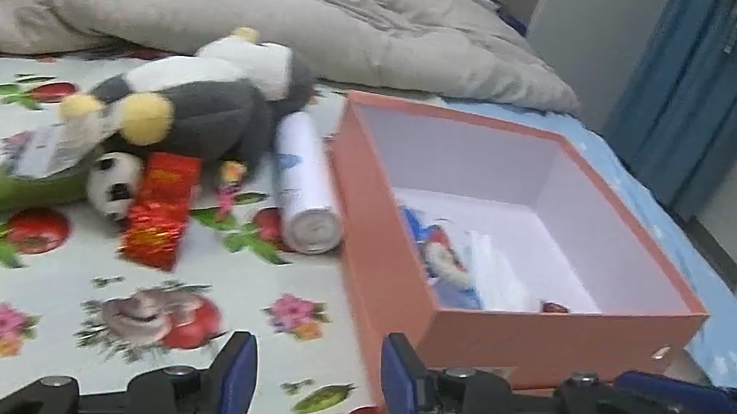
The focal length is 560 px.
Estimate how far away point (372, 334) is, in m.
0.460
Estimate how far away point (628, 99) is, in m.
2.369
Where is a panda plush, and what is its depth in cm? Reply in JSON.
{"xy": [112, 183], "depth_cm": 49.1}
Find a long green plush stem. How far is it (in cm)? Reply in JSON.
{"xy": [0, 180], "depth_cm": 47.3}
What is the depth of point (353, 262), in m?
0.534
